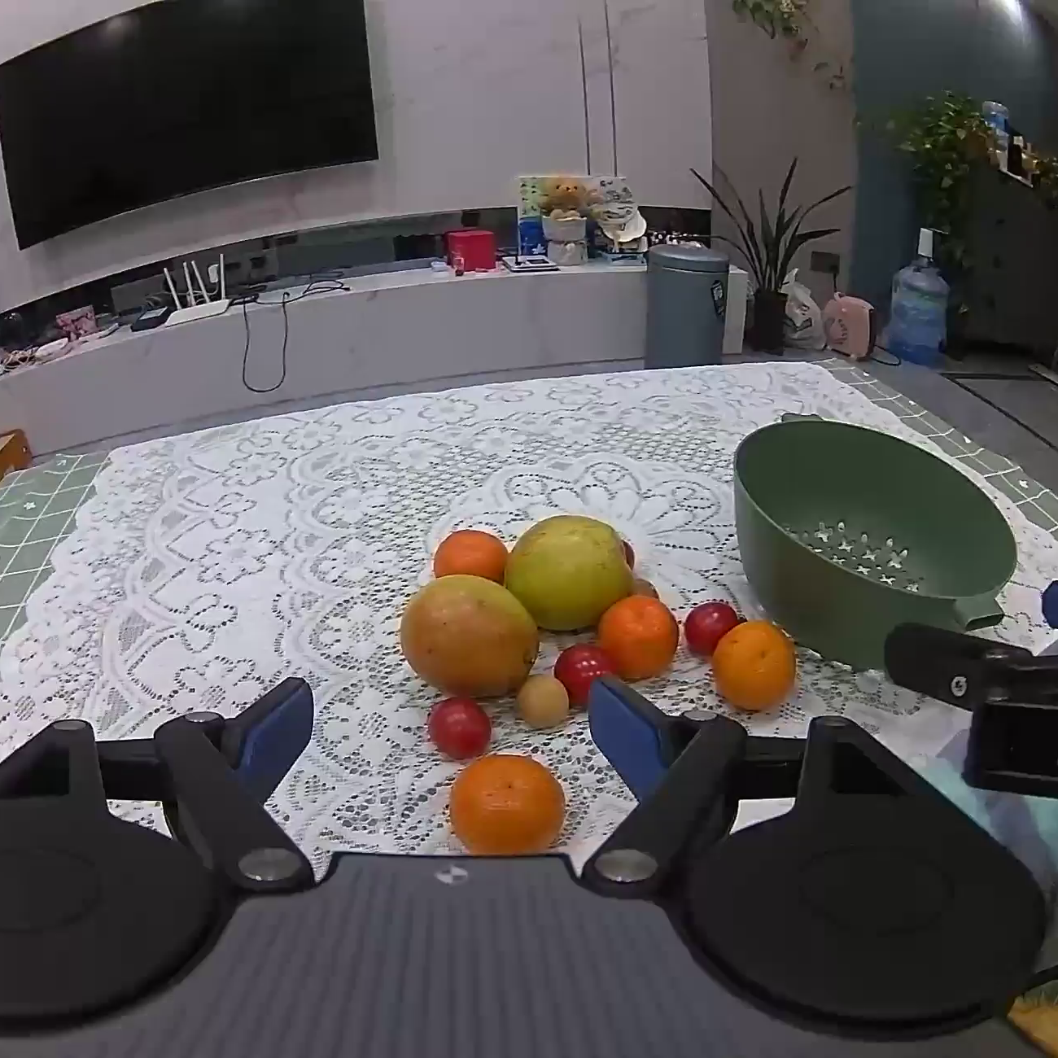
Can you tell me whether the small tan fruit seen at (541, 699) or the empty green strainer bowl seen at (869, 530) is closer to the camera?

the small tan fruit

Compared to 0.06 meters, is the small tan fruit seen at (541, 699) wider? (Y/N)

N

